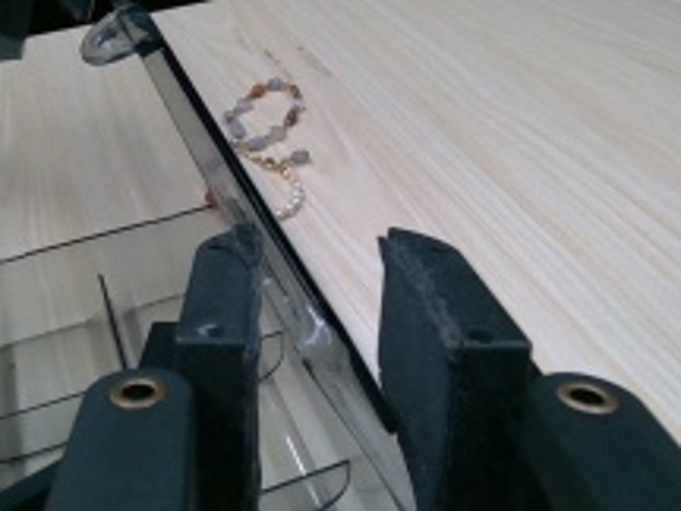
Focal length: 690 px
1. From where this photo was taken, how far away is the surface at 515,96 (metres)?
~0.444 metres
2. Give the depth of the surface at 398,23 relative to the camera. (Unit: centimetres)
~52.4 centimetres
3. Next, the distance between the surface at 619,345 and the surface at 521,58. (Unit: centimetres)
~25.4 centimetres
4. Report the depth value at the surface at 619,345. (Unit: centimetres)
~29.3 centimetres
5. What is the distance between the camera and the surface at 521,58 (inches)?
~18.9 inches
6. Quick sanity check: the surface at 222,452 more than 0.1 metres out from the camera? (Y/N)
N
